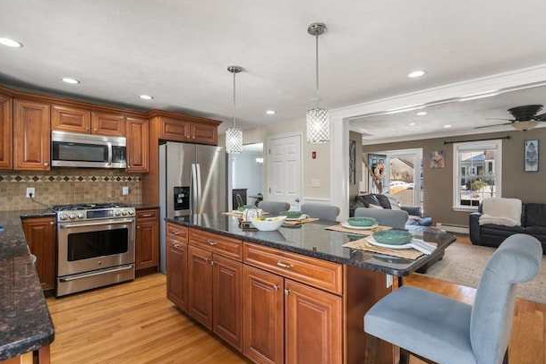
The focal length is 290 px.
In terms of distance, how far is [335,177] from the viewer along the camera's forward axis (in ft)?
13.7

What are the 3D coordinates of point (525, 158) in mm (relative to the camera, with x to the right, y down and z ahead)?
(4948, -456, 5534)

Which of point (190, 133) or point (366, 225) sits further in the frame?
point (190, 133)

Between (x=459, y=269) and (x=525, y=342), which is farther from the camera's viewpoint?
(x=459, y=269)

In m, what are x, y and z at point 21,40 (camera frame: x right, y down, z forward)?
(-1.83, -1.03, 2.11)

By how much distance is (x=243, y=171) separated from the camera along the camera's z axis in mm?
10657

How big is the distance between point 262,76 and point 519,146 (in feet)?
18.8

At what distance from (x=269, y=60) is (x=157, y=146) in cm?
219

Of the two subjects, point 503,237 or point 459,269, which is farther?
point 503,237

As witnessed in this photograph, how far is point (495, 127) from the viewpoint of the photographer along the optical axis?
5769 mm

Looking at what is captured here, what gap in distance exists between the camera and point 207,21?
1.88 meters

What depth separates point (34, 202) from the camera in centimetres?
350

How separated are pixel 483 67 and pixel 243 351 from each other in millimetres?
3129

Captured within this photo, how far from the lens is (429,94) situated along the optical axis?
3259 mm

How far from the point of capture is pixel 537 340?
7.34 feet

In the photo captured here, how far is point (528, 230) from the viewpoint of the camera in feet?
15.5

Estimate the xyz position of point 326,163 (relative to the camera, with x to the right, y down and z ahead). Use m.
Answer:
(0.81, -0.29, 4.34)

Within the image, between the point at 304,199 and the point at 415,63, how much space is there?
2.66 meters

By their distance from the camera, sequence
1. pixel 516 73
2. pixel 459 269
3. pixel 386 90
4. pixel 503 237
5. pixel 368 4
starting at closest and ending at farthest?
pixel 368 4, pixel 516 73, pixel 386 90, pixel 459 269, pixel 503 237

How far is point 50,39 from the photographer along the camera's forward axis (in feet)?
6.90

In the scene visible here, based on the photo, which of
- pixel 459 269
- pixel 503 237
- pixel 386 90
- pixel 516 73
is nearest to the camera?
pixel 516 73

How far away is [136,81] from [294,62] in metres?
1.68

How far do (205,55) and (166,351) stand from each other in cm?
234
